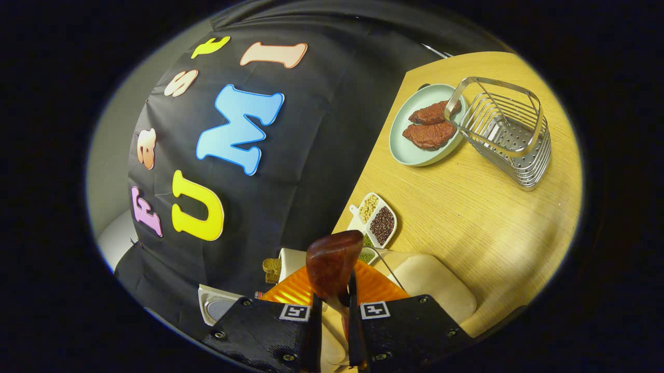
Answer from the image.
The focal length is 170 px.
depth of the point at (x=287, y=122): 50 cm.
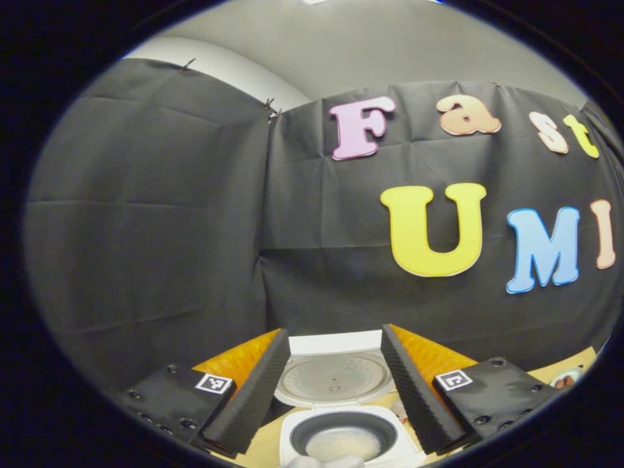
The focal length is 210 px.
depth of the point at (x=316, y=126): 89 cm.
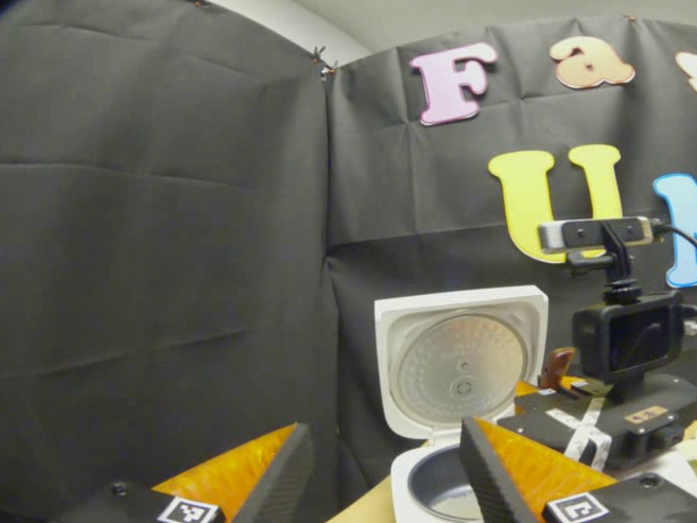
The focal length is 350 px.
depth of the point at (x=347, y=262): 107 cm.
